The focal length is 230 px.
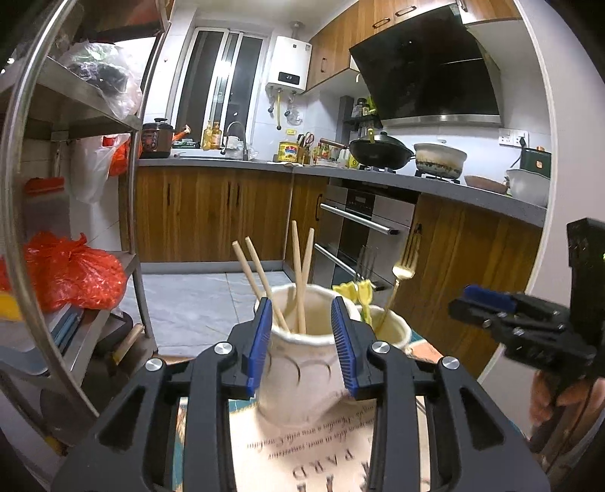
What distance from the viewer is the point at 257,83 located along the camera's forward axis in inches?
71.88

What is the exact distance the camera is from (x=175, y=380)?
6.5 cm

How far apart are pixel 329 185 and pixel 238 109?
1.425m

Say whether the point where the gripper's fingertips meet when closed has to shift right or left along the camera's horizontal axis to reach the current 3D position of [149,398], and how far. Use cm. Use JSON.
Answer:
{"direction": "left", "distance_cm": 4.6}

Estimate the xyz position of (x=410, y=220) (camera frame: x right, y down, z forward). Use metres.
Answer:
(0.358, -0.090, 0.690)

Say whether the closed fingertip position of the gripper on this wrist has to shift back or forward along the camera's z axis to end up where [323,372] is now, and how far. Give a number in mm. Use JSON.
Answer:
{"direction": "forward", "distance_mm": 24}

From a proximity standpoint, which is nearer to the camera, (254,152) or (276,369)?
(276,369)

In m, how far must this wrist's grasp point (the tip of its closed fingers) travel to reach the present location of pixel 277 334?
0.033

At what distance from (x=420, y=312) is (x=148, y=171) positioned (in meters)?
1.591

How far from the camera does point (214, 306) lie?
123.7 centimetres

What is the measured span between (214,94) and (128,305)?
1906 millimetres

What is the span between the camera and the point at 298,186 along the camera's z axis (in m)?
1.519

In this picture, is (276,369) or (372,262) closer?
(276,369)

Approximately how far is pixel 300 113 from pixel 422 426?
230.5 cm

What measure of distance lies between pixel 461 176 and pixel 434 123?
0.376 meters

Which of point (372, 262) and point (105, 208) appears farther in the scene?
point (105, 208)

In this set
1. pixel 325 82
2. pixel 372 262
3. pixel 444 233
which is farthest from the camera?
pixel 325 82

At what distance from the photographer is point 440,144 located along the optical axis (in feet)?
2.428

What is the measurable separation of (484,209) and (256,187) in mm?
1347

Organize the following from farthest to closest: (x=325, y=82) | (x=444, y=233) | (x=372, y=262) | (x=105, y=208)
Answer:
1. (x=325, y=82)
2. (x=105, y=208)
3. (x=372, y=262)
4. (x=444, y=233)

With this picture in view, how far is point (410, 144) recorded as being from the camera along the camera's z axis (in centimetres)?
129.1

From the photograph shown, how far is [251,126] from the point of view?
1.899 m

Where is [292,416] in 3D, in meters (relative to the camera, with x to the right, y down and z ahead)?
(-0.006, 0.148, 0.167)

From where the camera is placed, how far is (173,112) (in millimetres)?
1634

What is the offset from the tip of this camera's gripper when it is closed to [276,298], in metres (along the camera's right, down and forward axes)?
(-0.020, 0.010, 0.073)

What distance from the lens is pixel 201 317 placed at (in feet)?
3.672

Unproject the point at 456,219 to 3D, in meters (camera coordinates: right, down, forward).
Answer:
(0.428, -0.080, 0.530)
